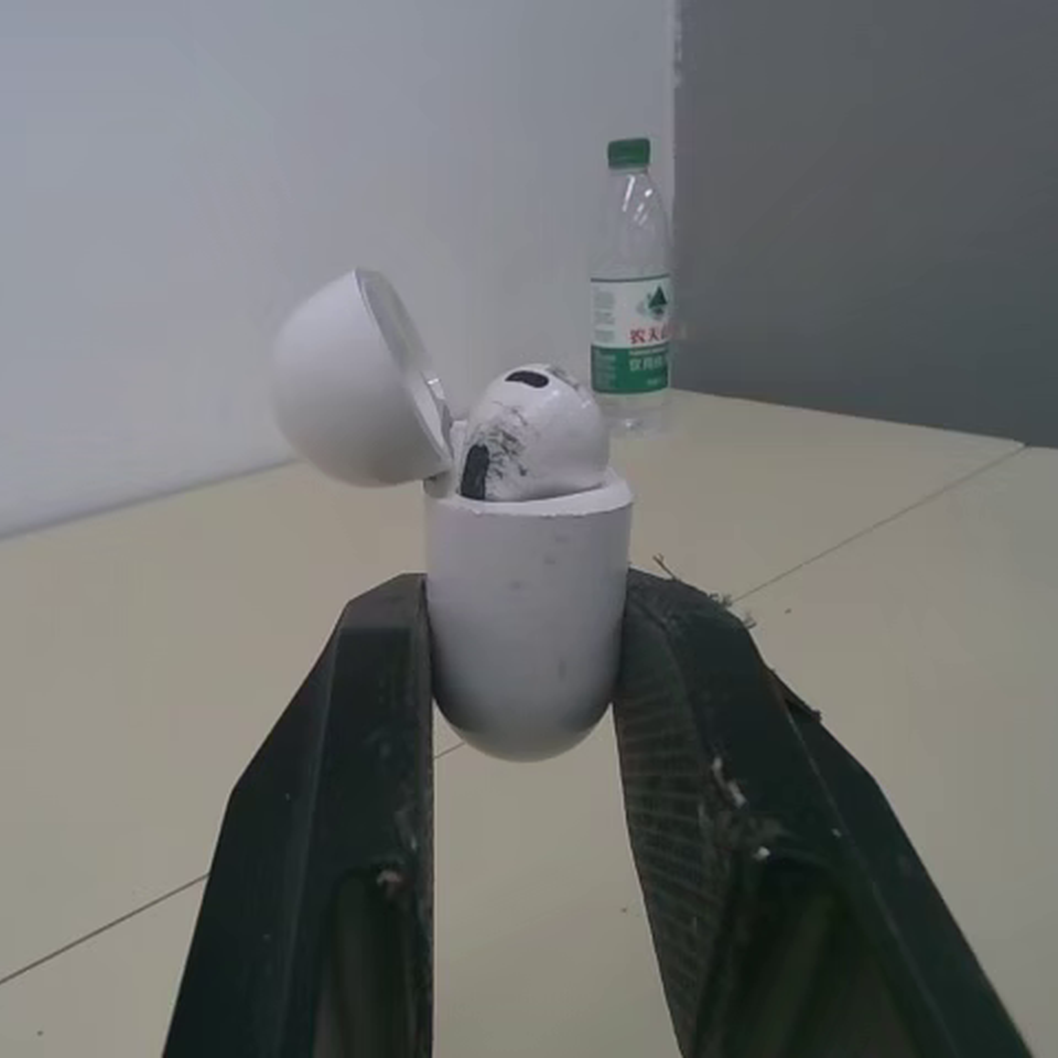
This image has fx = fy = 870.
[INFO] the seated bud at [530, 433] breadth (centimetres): 1.4
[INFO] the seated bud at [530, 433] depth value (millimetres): 80
